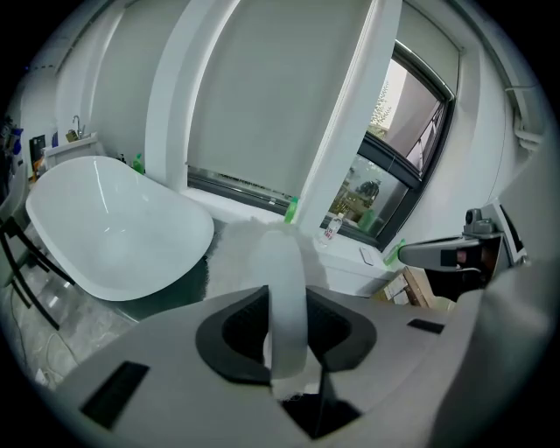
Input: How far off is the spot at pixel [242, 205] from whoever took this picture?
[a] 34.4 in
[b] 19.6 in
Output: a
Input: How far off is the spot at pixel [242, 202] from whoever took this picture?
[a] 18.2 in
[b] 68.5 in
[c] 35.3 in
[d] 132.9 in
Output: c
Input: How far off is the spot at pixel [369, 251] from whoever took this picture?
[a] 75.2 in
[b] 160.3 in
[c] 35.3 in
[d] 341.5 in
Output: c
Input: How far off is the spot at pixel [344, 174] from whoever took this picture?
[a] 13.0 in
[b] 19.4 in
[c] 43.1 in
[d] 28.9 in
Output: b
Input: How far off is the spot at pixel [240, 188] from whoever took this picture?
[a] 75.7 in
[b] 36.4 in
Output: b
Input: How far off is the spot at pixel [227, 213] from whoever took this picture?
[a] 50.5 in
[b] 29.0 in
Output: b
